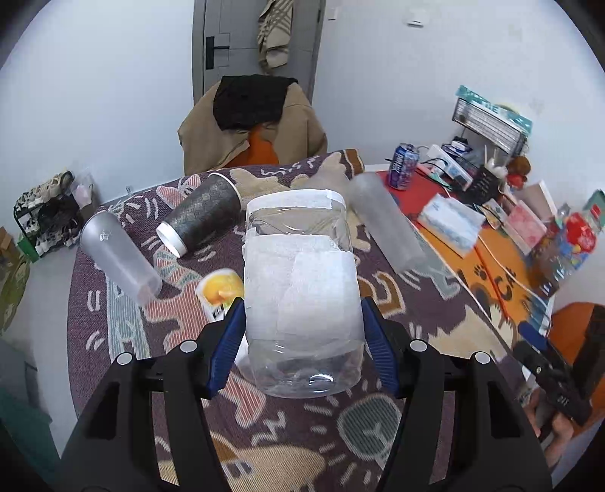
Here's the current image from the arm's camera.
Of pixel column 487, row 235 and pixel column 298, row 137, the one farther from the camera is pixel column 298, row 137.
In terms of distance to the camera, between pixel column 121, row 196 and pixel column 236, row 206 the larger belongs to pixel column 121, row 196.
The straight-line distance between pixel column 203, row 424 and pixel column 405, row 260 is 34.7cm.
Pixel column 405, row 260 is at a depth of 33.5cm.
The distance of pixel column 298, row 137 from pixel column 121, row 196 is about 152.4cm.
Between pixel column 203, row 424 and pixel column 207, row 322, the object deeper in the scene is pixel column 207, row 322.
